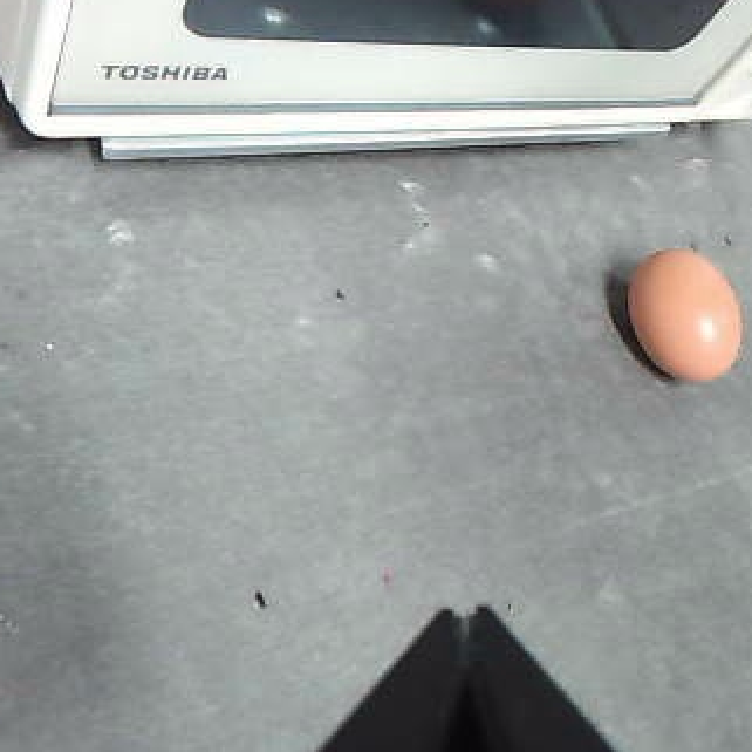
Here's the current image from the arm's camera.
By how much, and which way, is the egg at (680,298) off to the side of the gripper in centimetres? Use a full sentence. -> Centering the tool tip on the egg at (680,298) calls for a sideways translation of 8.7 cm to the right.
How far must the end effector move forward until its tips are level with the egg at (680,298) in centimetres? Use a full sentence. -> Looking down the gripper's axis, the fingertips are behind the egg at (680,298) by 31.9 cm.
